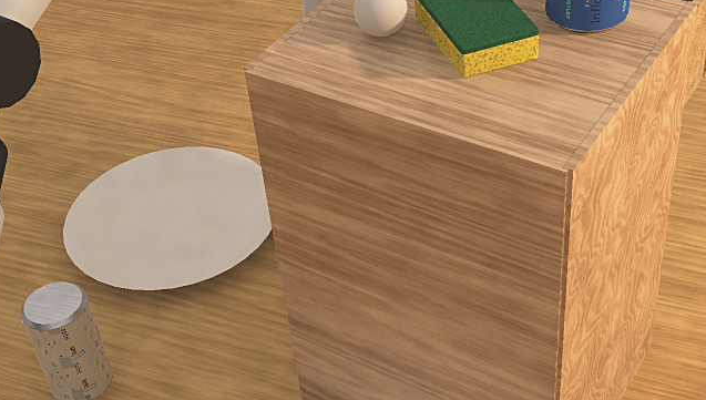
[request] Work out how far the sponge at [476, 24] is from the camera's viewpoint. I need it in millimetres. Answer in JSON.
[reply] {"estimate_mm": 834}
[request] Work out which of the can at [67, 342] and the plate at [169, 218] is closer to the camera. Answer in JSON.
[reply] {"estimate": "can"}
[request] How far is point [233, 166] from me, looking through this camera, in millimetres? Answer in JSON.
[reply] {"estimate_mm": 1418}
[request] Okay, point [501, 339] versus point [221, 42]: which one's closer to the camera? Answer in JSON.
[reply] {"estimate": "point [501, 339]"}
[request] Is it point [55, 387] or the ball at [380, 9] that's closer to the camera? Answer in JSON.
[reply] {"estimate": "ball at [380, 9]"}
